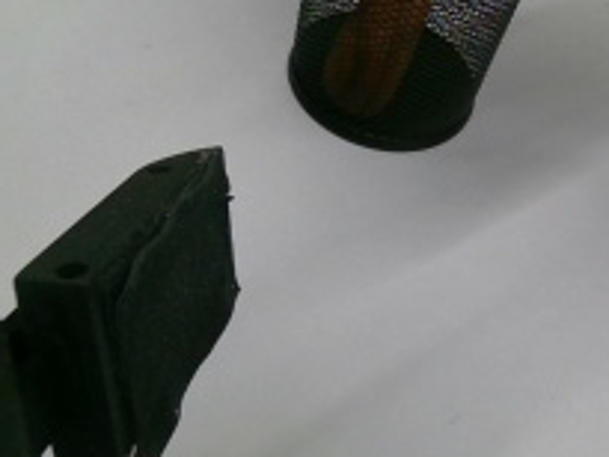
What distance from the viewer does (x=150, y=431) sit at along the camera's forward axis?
0.080 meters

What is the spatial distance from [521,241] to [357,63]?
0.307ft

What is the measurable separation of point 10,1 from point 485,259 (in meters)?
0.219

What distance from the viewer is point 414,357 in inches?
8.37

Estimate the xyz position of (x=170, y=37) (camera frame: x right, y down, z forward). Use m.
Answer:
(-0.055, -0.082, 0.285)

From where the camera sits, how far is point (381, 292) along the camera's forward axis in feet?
0.739

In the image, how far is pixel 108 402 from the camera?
7.4 centimetres

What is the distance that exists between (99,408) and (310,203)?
0.569 ft

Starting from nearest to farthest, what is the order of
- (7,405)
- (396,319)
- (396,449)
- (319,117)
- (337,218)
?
(7,405), (396,449), (396,319), (337,218), (319,117)

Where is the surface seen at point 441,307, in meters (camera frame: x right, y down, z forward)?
(0.048, 0.028, 0.225)

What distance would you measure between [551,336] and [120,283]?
0.186 meters

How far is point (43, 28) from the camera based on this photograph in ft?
0.916

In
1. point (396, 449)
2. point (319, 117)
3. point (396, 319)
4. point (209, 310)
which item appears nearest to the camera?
point (209, 310)

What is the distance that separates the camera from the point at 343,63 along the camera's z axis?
24.1 centimetres

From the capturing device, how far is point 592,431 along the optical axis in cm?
20.3

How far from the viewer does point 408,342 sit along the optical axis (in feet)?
0.707

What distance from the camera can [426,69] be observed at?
229mm

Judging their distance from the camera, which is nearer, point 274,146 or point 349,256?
point 349,256

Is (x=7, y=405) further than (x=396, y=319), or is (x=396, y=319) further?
(x=396, y=319)

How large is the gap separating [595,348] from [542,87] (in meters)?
0.138

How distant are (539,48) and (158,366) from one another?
293mm

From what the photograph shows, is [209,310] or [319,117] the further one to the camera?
[319,117]

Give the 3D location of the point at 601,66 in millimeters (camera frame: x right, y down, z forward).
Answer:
(156, -86, 315)
